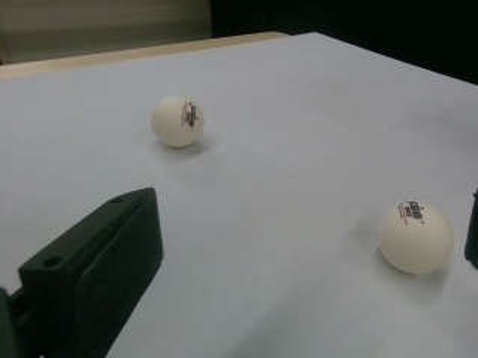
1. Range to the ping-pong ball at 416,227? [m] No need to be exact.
0.17 m.
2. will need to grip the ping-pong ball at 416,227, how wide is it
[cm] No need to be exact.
4 cm.
